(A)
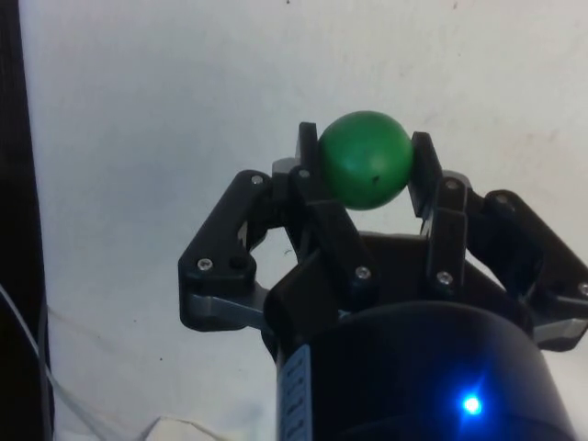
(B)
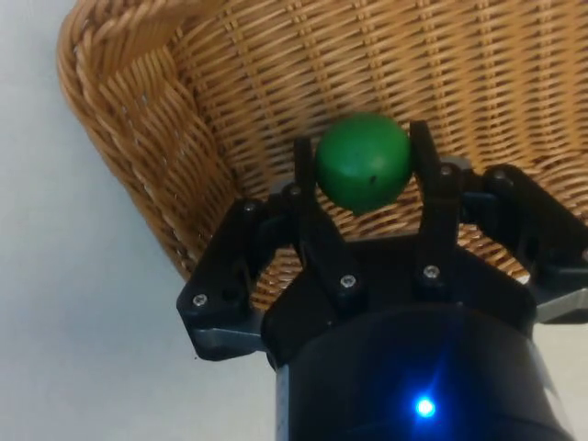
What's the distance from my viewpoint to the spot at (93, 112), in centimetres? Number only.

21.4

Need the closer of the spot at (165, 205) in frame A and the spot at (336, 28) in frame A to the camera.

spot at (336, 28) in frame A

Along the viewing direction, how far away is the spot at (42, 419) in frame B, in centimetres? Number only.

43.2

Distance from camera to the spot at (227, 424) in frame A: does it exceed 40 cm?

yes

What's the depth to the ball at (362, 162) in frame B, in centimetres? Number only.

20.9

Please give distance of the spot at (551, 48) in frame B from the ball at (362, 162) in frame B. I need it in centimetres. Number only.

12.1

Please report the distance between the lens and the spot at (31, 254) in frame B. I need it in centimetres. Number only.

33.7

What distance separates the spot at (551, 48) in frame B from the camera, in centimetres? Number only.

26.0

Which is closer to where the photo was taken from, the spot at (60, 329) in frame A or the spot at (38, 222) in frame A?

spot at (38, 222) in frame A

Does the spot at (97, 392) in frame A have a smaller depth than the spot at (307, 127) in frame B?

no

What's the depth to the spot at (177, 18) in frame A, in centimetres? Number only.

39.4

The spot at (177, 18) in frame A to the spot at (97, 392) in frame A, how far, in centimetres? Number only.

45.2

